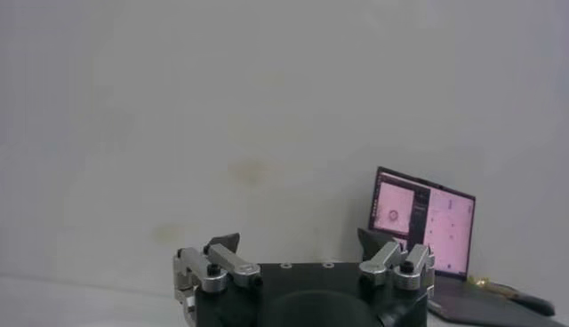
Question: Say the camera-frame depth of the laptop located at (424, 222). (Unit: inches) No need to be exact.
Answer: About 31 in.

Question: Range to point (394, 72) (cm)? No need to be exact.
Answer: 87 cm, roughly.

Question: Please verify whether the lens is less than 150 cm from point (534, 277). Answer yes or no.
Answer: yes

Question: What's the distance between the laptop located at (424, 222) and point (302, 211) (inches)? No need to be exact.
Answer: About 13 in apart.

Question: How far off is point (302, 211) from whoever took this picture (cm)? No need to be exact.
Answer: About 78 cm from the camera.

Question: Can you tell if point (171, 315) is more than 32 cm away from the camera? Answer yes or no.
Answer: yes

